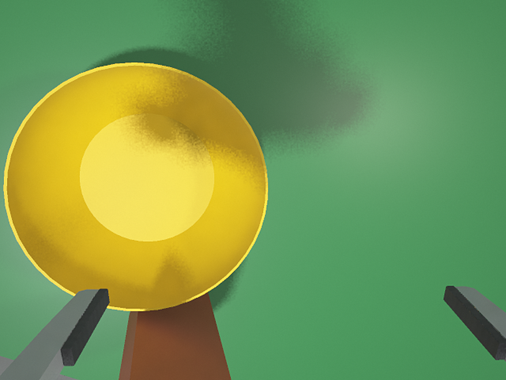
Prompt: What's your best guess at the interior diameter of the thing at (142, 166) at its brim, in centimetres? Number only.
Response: 12.8

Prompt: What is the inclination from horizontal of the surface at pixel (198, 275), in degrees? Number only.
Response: 71

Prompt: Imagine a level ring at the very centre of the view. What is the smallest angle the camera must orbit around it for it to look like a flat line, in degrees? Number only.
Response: 72

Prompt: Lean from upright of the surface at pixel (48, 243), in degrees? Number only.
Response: 19

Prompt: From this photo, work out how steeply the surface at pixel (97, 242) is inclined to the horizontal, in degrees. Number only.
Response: 56

